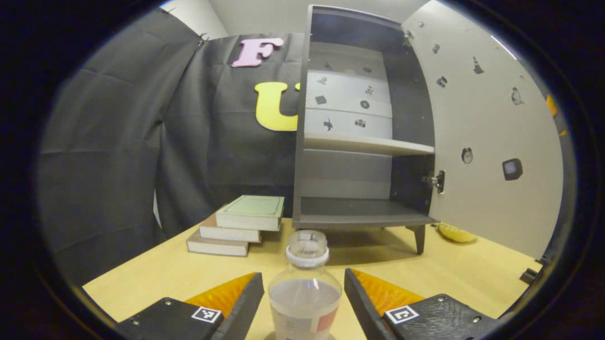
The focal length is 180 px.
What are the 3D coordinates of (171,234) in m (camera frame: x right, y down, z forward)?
(-0.721, 0.378, 0.729)

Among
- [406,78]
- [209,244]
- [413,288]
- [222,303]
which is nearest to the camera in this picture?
[222,303]

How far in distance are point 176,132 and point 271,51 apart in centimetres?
77.9

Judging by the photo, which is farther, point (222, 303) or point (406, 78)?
point (406, 78)

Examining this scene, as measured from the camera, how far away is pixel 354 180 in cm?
66.1

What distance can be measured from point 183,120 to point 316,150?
2.400 feet

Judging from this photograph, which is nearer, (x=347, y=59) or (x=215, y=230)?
(x=215, y=230)

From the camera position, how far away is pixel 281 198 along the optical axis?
658mm

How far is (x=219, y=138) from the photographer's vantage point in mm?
806

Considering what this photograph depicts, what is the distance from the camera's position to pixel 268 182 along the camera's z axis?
0.81 metres

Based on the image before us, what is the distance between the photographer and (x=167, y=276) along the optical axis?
0.795ft

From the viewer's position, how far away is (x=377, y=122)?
2.232 feet

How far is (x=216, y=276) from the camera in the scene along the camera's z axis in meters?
0.30

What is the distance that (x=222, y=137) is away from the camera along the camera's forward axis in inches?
31.79

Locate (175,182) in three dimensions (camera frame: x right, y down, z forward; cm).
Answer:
(-63.7, 5.6, 73.8)

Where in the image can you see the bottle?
[305, 300]

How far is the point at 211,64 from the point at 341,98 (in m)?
0.85

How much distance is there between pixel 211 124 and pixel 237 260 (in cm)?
73.9
